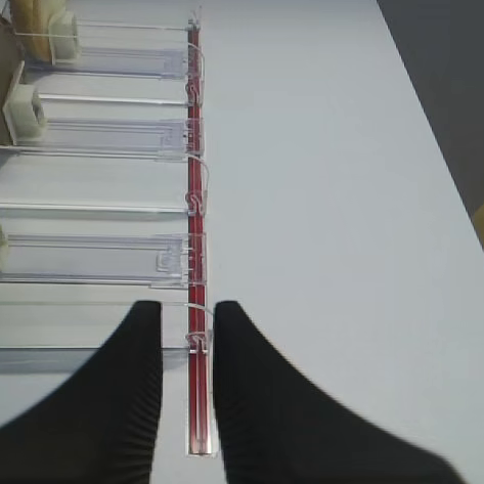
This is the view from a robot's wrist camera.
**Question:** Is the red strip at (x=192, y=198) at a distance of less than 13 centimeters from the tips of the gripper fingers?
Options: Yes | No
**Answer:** No

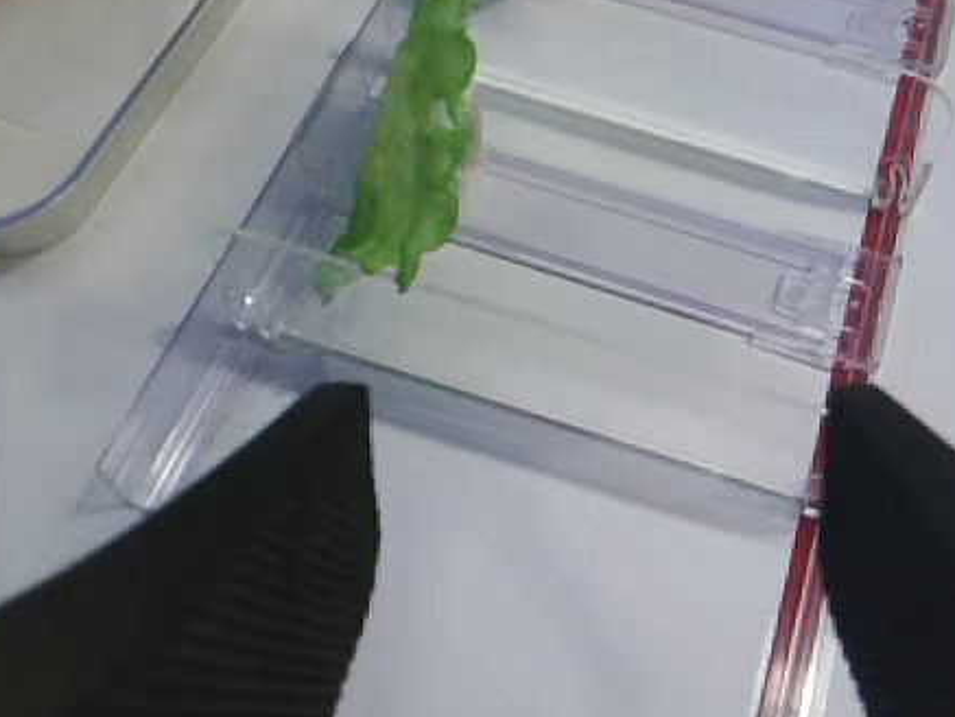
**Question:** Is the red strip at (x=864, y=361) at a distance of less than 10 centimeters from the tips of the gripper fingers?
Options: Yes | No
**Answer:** No

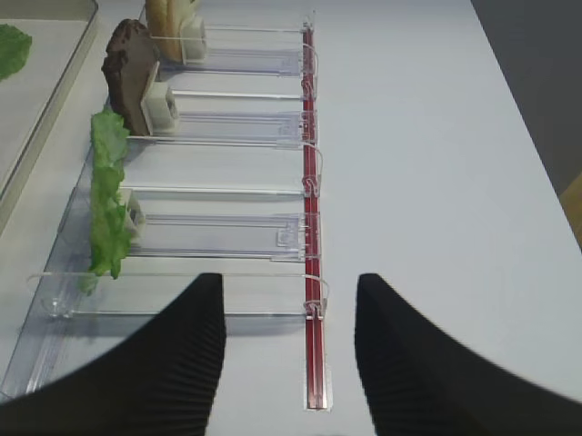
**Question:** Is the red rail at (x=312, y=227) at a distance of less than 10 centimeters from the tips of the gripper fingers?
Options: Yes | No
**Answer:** No

